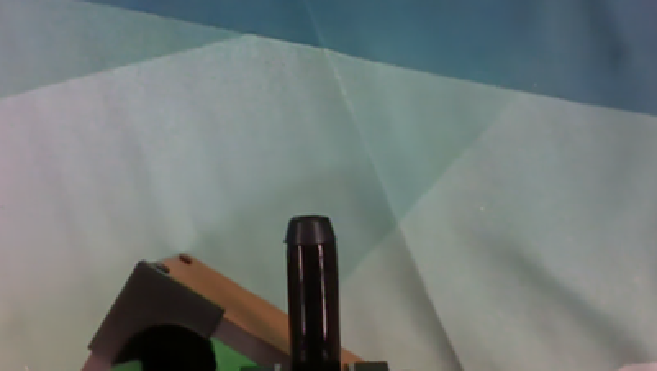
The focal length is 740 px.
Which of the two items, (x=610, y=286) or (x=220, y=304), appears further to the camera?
(x=610, y=286)

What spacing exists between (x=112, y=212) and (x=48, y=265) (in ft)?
0.135

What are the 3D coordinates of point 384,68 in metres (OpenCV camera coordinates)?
(0.027, -0.057, 0.359)

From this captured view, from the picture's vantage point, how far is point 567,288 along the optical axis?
0.354 m

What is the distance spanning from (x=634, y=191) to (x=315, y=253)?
0.242 metres

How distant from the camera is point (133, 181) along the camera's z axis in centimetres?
36.4

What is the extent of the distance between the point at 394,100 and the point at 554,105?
0.251 ft

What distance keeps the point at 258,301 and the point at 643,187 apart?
0.624ft

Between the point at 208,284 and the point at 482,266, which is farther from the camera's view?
the point at 482,266

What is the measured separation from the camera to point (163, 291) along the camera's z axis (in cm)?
28.9

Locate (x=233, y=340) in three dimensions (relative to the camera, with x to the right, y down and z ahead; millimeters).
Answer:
(-37, 61, 289)

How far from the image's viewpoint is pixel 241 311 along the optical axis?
316mm

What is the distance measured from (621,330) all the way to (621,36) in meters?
0.139

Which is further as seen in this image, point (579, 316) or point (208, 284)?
point (579, 316)

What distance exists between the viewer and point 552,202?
0.355m

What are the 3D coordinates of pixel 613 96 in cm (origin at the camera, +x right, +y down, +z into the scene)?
(13.5, -4.2, 35.4)

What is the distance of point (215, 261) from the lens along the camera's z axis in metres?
0.362

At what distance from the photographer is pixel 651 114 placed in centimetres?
35.4

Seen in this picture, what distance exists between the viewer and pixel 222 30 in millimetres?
363

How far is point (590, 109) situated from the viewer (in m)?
0.355

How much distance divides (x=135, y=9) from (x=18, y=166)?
0.318 ft
